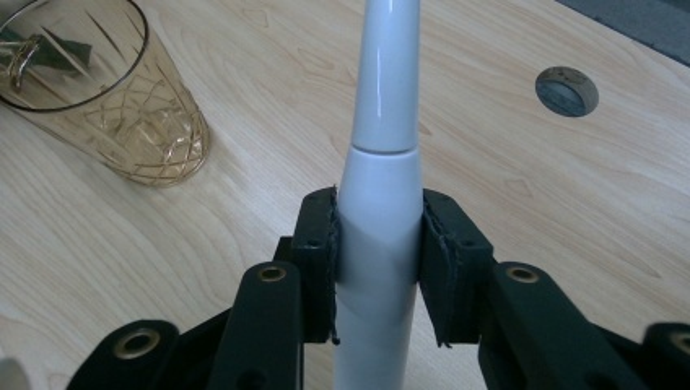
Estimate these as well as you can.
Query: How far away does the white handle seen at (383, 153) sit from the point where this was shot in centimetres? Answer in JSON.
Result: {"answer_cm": 8}
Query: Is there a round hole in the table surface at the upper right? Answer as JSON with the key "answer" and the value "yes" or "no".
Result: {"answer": "yes"}
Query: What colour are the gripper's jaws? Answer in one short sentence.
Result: The gripper's jaws are black.
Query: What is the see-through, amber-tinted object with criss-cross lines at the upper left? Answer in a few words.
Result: A drinking glass
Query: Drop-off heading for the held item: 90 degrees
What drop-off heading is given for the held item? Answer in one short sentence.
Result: The drop-off heading is 90 degrees.
